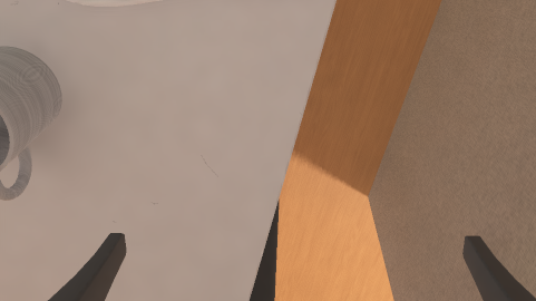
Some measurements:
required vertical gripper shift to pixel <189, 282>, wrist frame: Down: 24.9 centimeters
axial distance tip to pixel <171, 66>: 26.5 centimeters
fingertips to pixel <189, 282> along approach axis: 27.8 centimeters
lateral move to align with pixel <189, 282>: Left: 10.6 centimeters
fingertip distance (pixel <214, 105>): 28.0 centimeters
